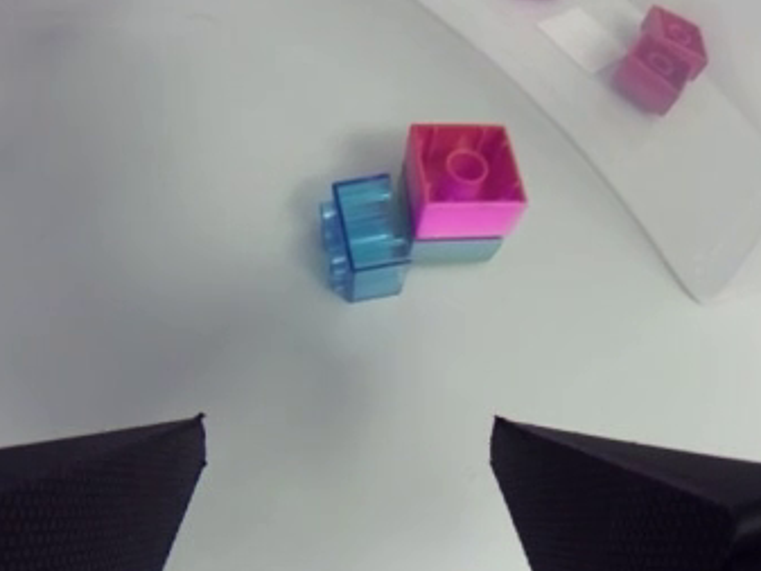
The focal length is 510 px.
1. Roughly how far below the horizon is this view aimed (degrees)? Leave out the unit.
71
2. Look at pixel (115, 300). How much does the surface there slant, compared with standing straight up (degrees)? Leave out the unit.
90
